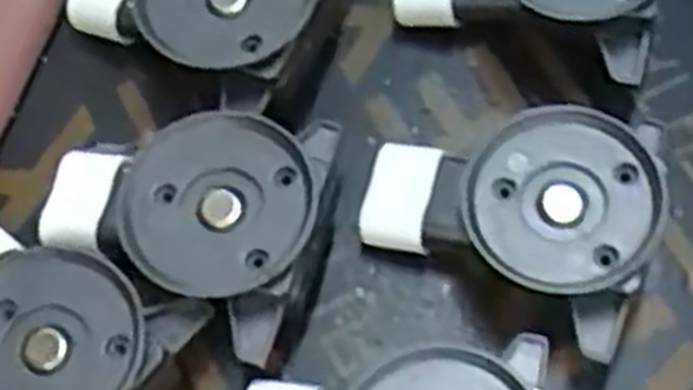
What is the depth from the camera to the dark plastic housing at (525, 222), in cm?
23.8
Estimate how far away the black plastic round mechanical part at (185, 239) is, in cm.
23.6
